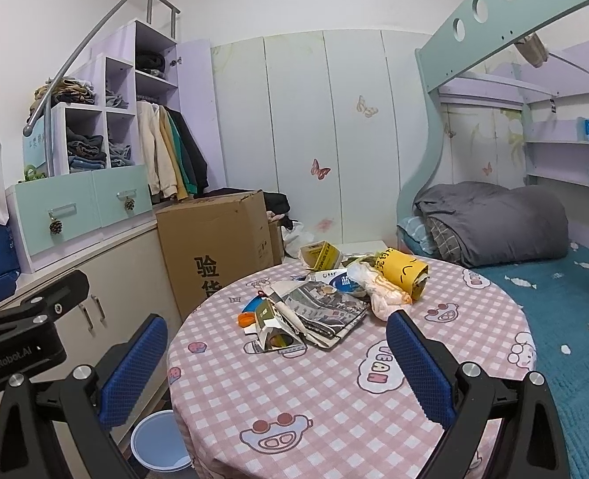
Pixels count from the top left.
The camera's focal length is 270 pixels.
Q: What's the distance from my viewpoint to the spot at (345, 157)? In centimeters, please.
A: 164.6cm
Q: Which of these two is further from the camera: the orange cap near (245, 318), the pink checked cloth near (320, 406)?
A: the orange cap
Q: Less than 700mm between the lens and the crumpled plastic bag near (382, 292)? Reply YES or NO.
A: YES
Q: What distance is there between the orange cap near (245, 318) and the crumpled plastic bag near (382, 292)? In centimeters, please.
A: 21.6cm
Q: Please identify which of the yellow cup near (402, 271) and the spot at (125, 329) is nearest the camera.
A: the yellow cup near (402, 271)
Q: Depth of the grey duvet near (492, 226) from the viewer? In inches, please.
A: 39.3in
